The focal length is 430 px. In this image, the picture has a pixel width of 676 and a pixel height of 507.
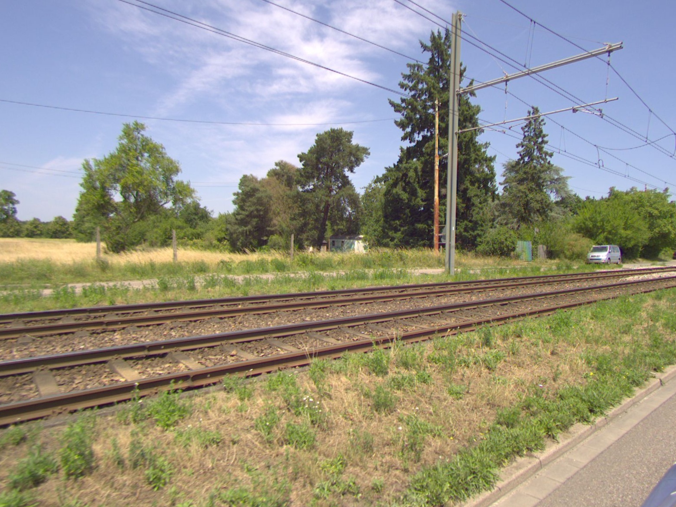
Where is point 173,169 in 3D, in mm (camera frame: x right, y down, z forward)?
(-14303, -7077, 37658)

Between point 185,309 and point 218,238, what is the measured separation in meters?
64.6

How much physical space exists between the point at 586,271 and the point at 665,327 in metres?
18.0

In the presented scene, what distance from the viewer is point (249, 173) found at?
193 feet

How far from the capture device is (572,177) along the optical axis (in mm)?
67252

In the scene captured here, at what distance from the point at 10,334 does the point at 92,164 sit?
3172 centimetres

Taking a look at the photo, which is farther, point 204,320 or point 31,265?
point 31,265

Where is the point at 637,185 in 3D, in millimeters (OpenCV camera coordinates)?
(45890, -10028, 65738)

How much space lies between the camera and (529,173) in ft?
146

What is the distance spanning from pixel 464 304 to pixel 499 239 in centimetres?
2686

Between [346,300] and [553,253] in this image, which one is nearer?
[346,300]

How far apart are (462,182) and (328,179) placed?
1535 cm

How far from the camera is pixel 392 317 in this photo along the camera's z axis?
27.8 feet

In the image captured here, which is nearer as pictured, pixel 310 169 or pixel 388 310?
pixel 388 310

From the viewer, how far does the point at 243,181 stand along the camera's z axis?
57.9m

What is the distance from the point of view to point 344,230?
180 feet

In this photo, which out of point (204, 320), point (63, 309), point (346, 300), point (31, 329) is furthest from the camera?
point (346, 300)

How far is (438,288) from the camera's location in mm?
14511

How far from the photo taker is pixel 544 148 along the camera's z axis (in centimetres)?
4444

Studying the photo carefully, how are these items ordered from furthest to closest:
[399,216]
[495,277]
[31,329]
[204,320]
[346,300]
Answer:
[399,216] → [495,277] → [346,300] → [204,320] → [31,329]

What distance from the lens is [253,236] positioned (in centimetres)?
5863

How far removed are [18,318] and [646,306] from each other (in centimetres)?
1167

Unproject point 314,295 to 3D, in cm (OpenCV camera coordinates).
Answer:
(-61, 109, 1154)
